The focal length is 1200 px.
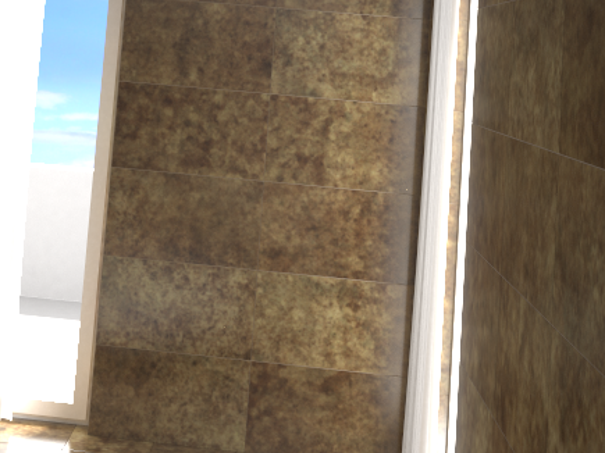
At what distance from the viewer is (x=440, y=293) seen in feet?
13.9

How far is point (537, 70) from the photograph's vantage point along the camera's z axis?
115 inches

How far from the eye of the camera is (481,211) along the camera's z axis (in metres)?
3.64

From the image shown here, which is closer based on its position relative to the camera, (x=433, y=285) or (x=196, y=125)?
(x=433, y=285)

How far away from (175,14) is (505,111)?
205 cm

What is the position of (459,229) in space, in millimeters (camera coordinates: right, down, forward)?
(602, 0, 4893)

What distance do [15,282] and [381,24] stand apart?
6.08 ft

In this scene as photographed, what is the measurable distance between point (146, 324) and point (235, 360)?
1.27 ft

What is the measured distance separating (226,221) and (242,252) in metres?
0.14

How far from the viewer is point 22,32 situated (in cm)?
495

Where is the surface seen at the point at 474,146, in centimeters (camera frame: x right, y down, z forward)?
(52, -25, 379)

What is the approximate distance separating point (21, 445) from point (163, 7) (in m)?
1.80

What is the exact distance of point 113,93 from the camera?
5129 millimetres

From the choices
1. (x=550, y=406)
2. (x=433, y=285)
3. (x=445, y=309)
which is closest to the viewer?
(x=550, y=406)

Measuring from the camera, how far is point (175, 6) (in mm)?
4984

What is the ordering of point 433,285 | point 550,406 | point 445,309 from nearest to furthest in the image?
point 550,406 < point 433,285 < point 445,309

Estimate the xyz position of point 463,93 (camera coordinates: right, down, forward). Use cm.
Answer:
(64, -52, 485)

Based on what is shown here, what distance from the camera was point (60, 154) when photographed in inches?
813

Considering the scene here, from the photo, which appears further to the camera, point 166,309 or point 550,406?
point 166,309

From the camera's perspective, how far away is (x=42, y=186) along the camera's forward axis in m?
7.65

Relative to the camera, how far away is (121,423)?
5207 mm

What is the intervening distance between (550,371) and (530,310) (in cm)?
23
